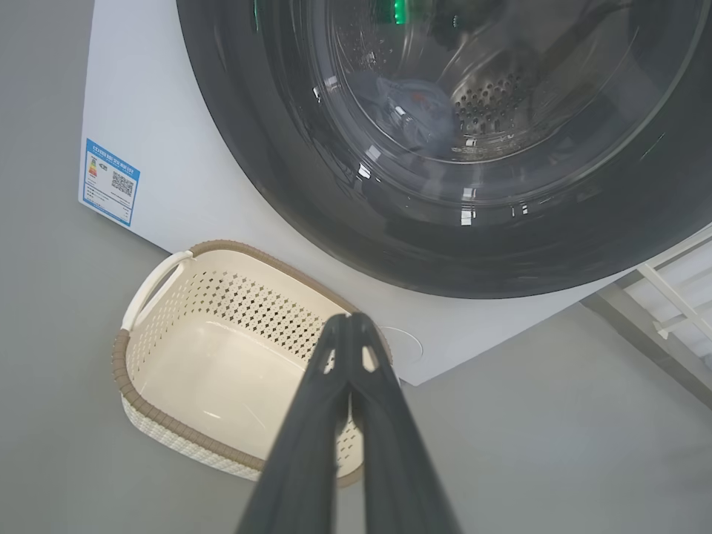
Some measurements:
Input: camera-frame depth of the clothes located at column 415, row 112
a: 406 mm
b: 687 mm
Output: a
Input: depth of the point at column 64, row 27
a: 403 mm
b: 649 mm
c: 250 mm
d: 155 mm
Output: b
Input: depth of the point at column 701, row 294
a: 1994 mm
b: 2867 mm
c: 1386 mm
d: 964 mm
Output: c
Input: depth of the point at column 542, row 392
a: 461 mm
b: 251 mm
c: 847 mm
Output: c
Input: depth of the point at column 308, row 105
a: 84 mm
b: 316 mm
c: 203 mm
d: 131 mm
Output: b
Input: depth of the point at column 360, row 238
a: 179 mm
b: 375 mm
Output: b
